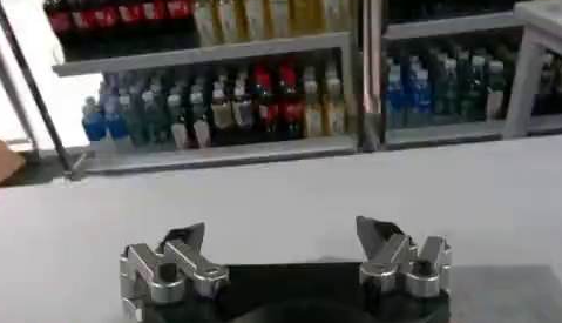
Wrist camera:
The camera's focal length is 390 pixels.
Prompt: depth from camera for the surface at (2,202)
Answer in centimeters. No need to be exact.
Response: It's 43 cm away.

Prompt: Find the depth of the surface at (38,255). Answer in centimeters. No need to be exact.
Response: 35 cm from the camera.

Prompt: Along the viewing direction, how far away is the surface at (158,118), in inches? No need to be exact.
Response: That's 49 in.

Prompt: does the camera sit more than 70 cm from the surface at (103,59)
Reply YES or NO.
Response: YES

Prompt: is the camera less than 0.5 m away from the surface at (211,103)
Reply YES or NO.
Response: NO

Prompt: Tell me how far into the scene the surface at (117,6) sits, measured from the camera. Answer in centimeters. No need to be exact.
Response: 108 cm.

